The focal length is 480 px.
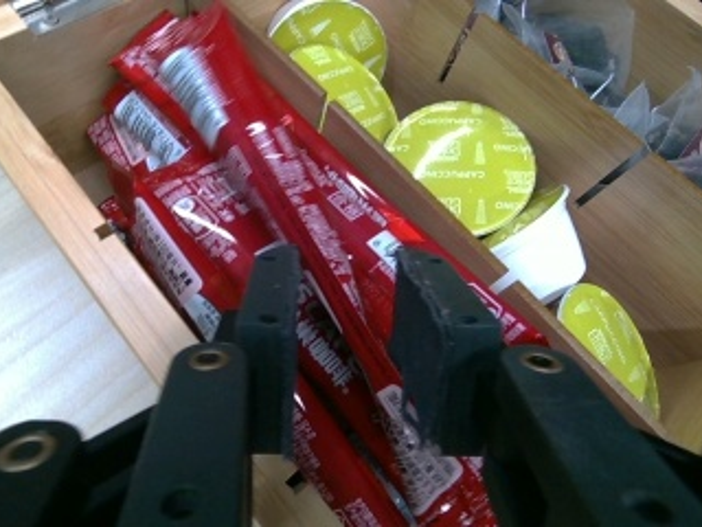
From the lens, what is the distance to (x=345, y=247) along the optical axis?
0.124 meters

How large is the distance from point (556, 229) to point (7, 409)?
192mm

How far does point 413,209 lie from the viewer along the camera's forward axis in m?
0.133

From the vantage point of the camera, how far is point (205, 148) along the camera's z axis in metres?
0.135

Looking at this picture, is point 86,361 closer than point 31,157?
No

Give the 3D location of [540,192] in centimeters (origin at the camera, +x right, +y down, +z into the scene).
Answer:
(6.9, -2.6, 18.2)

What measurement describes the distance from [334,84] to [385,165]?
0.062 metres

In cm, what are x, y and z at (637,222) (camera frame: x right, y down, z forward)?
(9.5, -1.4, 16.7)

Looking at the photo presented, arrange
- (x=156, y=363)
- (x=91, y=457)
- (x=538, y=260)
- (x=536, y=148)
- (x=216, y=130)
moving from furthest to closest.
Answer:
(x=536, y=148) → (x=538, y=260) → (x=216, y=130) → (x=156, y=363) → (x=91, y=457)

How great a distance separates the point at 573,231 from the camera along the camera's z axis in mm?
167

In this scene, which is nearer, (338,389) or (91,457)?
(91,457)

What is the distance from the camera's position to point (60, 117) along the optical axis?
15.4 centimetres

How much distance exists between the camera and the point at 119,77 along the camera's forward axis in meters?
0.160

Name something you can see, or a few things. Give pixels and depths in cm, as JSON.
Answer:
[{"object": "top red sachet", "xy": [279, 187], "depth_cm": 12.4}]

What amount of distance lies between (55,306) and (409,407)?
14.4 cm

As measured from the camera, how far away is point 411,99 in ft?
0.677

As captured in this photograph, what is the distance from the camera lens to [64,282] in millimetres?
172

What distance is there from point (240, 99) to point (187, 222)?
0.047m
